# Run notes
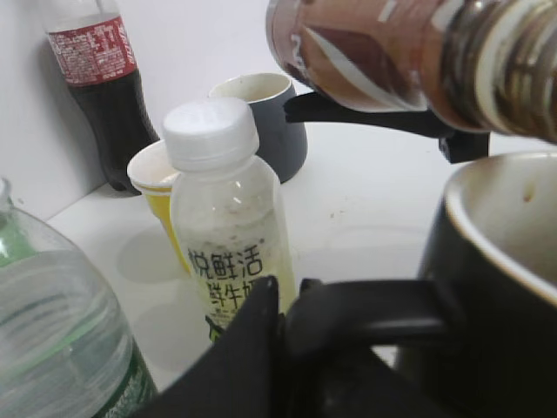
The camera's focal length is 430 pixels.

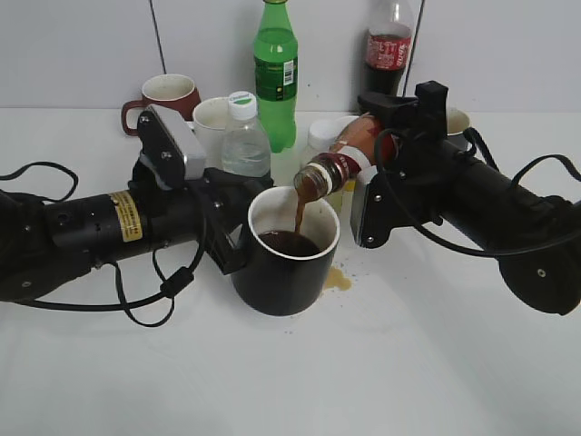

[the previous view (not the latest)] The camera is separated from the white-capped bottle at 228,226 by 18.6 cm.
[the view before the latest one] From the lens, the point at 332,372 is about 7.3 cm away.
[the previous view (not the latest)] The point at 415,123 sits 19.3 cm from the camera.
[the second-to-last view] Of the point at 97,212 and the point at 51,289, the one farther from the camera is the point at 97,212.
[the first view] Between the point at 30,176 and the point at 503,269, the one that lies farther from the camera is the point at 30,176.
